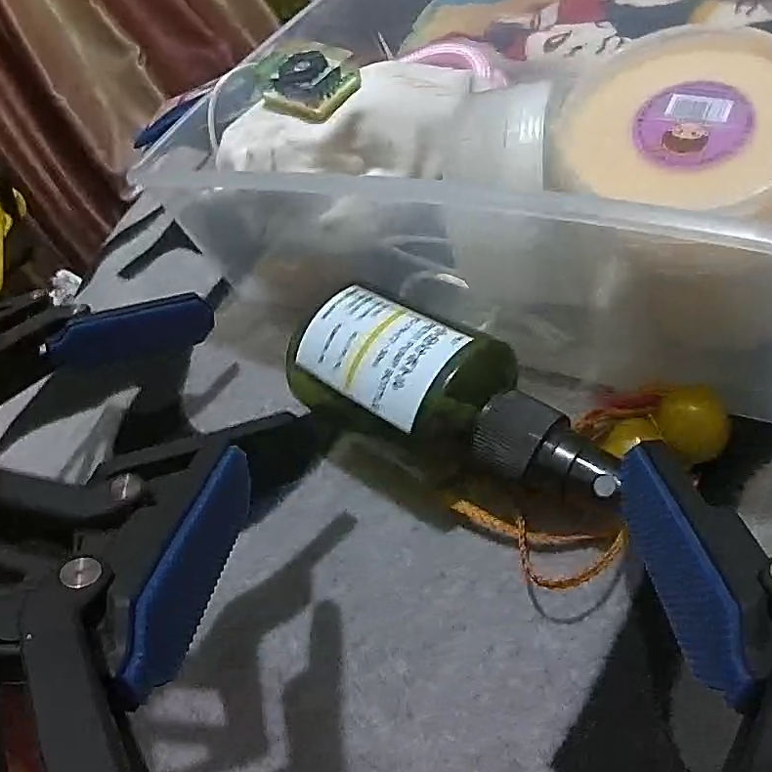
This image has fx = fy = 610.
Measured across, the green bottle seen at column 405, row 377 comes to 2.9 cm.
